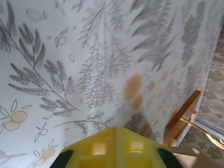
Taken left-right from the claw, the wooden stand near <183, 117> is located 23.8 cm right.
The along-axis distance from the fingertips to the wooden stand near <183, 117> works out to 29.7 cm.
